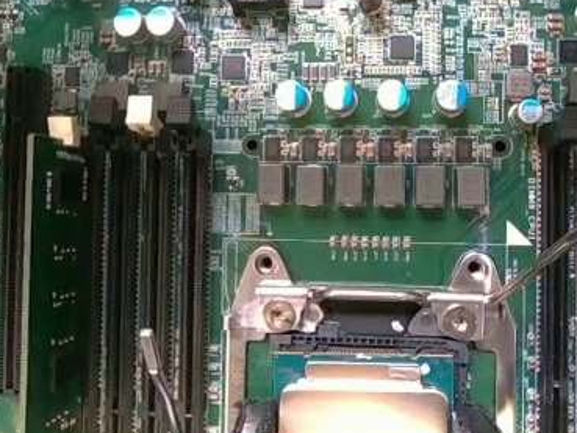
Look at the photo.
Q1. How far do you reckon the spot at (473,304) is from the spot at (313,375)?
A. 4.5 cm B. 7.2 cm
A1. A. 4.5 cm

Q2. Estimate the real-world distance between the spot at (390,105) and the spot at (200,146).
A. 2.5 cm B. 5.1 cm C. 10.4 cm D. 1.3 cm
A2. B. 5.1 cm

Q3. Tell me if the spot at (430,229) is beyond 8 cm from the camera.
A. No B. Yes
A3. B. Yes

